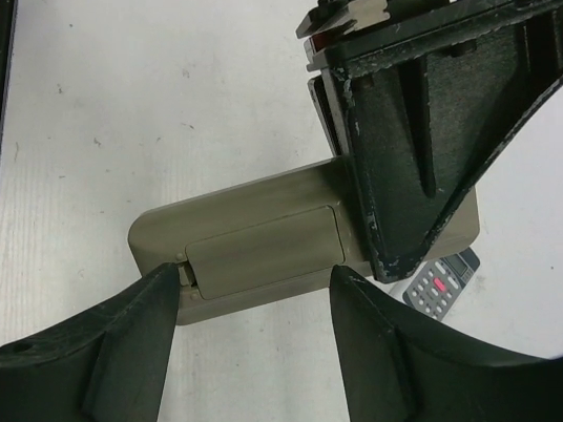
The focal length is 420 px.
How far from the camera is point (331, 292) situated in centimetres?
14.7

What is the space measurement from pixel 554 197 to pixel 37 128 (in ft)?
1.855

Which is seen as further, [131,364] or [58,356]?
[131,364]

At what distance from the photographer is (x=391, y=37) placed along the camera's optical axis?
0.357 feet

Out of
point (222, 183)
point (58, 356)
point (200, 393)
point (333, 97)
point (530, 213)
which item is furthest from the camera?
point (530, 213)

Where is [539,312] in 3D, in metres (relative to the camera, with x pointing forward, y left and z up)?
(0.453, -0.279, -0.110)

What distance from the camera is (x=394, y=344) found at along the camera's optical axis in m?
0.081

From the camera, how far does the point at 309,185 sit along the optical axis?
15.0cm

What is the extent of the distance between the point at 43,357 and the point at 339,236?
0.107 metres

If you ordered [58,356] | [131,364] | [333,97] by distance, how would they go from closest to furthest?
[58,356] < [131,364] < [333,97]

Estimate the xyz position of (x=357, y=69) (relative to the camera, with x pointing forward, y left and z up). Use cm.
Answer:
(11.1, -2.0, 3.7)

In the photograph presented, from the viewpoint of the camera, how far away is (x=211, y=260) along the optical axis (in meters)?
0.150

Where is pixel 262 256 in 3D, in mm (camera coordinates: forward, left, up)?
(151, 7, -17)

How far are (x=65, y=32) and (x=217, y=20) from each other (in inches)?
5.51

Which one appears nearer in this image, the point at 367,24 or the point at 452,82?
the point at 367,24

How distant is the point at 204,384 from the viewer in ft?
0.976

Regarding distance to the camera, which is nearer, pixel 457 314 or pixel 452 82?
pixel 452 82

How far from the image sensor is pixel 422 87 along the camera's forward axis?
120mm

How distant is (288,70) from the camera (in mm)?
420

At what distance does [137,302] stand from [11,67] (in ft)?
1.006

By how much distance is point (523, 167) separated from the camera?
0.516m

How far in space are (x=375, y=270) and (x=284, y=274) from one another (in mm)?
33

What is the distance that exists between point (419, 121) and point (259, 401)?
0.258 metres
